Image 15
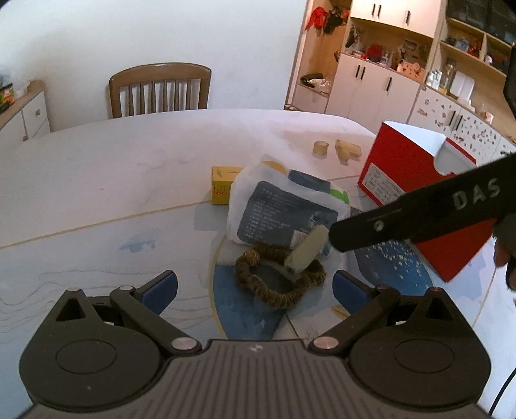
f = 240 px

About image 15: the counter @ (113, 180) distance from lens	10 inches
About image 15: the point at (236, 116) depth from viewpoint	19 inches
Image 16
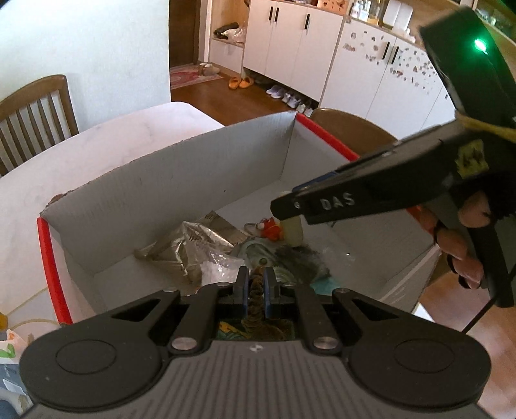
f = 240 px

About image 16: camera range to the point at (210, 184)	10 inches
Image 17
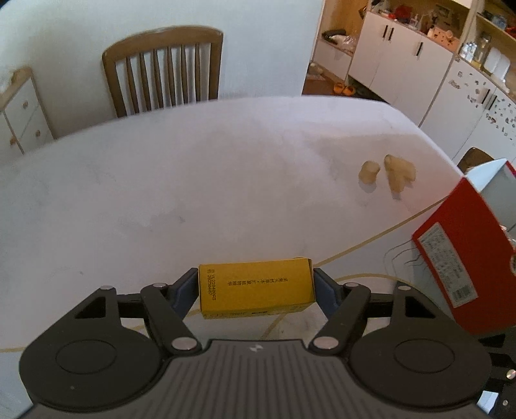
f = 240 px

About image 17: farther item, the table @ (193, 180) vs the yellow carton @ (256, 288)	the table
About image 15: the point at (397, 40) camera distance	66 inches
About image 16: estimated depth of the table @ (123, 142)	14 inches
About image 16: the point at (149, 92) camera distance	41 inches
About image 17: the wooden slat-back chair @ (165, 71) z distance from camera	31 inches
